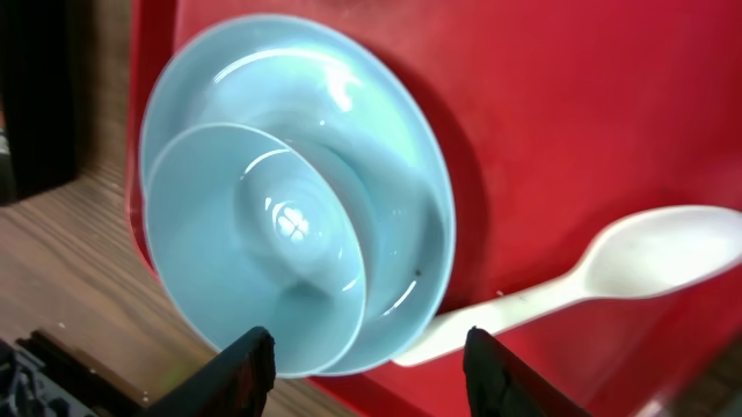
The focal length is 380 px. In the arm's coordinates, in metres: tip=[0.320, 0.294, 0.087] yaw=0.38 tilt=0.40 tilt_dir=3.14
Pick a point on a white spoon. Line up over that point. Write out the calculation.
White spoon: at (668, 247)
Going straight down, the gripper lands at: (434, 239)
Error right in the picture: about 0.084 m
Error up in the picture: about 0.010 m, ignoring height (the point only appears below the landing spot because of the viewpoint)
Picture right, in the arm's axes = (cos(yaw), sin(yaw)) = (cos(0.38), sin(0.38)) = (0.929, 0.371)
Picture up, in the arm's axes = (-sin(yaw), cos(yaw)) = (-0.371, 0.929)
Move = error right * picture right + error up * picture up = 0.084 * (0.929, 0.371) + 0.010 * (-0.371, 0.929) = (0.074, 0.040) m
New position = tip + move = (0.320, 0.294) + (0.074, 0.040) = (0.394, 0.334) m
Length of the move = sqrt(0.074^2 + 0.040^2) = 0.084 m
Lined up before moving (within 0.02 m)? 0.084 >= 0.02, so no
